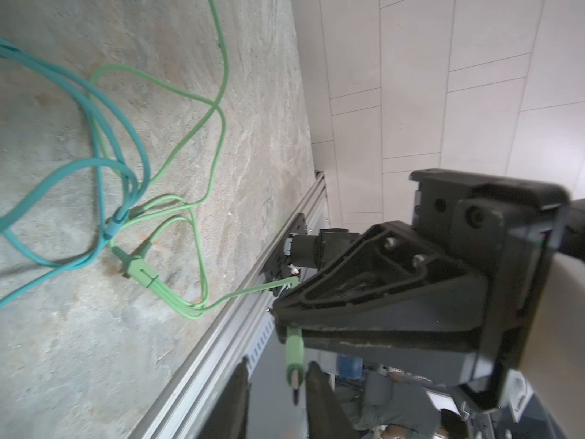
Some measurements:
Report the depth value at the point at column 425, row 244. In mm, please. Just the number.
126
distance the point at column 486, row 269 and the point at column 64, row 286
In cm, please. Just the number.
25.1
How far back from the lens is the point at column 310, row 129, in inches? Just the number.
27.4
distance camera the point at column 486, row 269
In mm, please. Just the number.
99
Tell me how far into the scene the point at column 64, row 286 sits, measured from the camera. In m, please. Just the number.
0.166
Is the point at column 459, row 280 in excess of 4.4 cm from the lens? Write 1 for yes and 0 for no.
1
